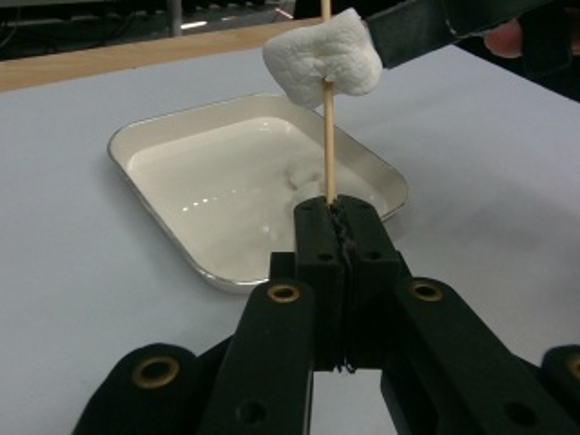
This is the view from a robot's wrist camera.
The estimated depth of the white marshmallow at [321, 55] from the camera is 6.1 in.
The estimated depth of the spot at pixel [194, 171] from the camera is 10.3 in.
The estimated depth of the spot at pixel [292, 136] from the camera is 12.1 in.
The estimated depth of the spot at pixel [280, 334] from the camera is 2.4 in.
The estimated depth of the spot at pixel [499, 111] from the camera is 15.8 in.
